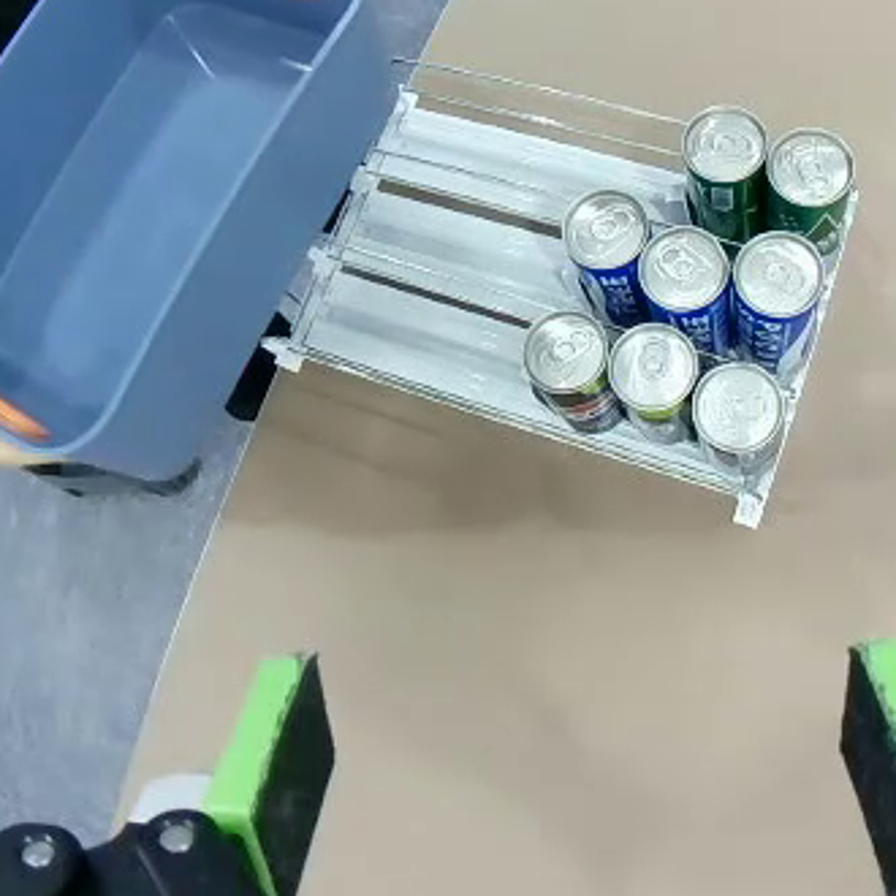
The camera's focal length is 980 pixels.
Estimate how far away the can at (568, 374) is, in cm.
57.1
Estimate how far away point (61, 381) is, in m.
0.530
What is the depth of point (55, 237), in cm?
54.6
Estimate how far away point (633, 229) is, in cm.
56.3
